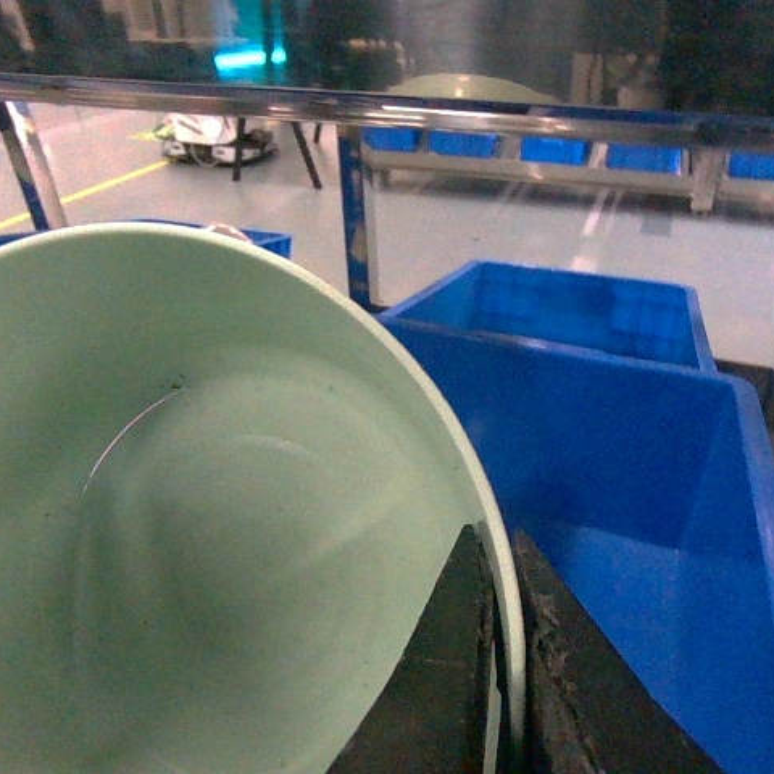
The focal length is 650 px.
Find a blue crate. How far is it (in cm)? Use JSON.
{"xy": [632, 318], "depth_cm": 94.8}
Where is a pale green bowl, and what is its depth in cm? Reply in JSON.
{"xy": [194, 491], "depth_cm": 13.4}
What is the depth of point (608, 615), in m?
0.507
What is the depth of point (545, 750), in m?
0.072
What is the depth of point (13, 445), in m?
0.127
